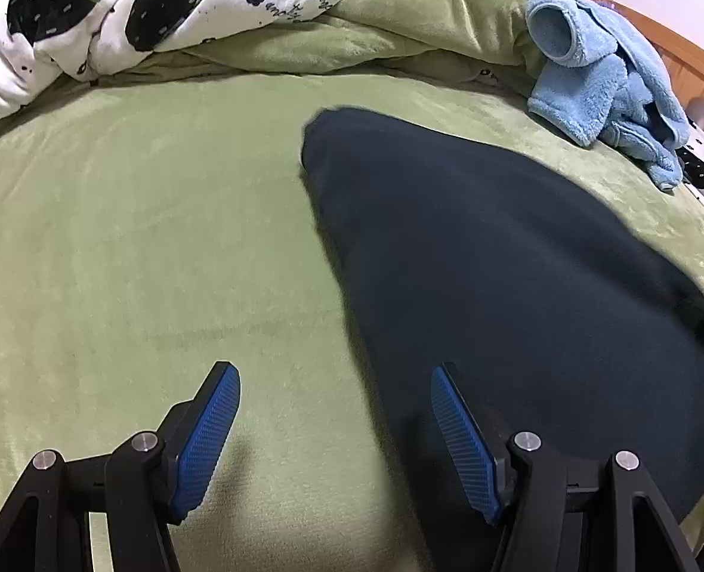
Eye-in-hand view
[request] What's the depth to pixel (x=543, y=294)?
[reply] It's 14.7 cm away.
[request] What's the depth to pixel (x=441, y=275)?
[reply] It's 16.3 cm away.
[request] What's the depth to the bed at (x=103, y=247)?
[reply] It's 23.4 cm away.
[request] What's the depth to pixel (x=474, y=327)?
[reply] It's 14.5 cm away.
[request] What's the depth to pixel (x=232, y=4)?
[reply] It's 36.9 cm away.
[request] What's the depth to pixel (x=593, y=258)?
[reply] It's 16.8 cm away.
